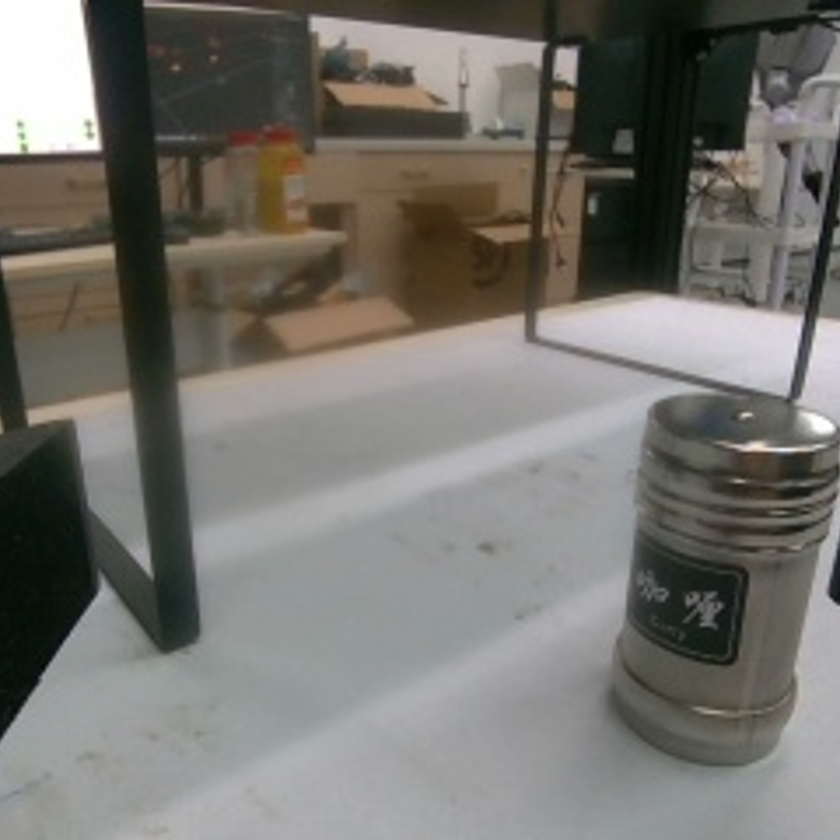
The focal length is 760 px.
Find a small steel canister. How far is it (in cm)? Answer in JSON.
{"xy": [736, 470], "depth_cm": 15.4}
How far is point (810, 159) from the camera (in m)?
2.654
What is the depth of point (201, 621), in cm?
23.3
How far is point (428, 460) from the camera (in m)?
0.353
